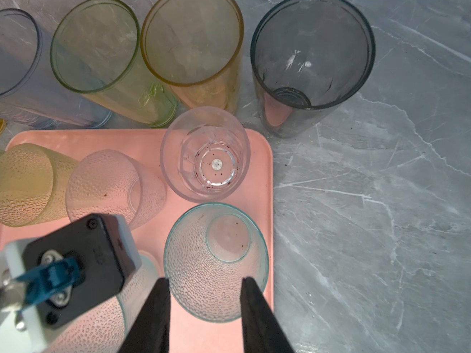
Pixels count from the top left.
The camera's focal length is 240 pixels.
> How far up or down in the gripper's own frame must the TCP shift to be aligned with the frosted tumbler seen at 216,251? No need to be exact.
down 6 cm
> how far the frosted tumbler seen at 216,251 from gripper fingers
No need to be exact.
9 cm
